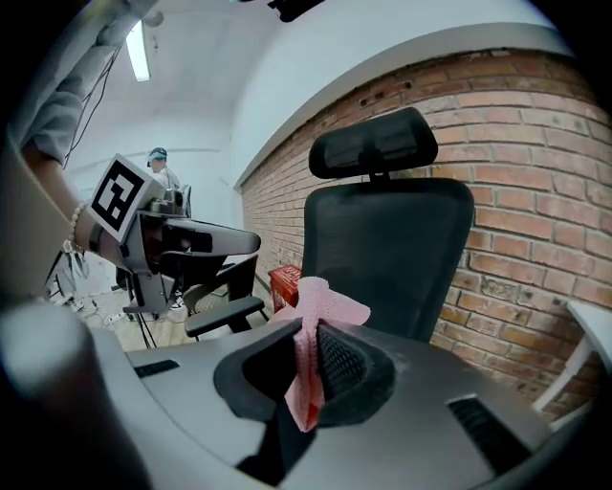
distance from camera to the spot at pixel 323,147:
411 millimetres
the spot at pixel 257,275 compared to the spot at pixel 287,230, nearer:
the spot at pixel 287,230
3D distance between the spot at pixel 288,232 and the spot at pixel 257,275:
1330 millimetres
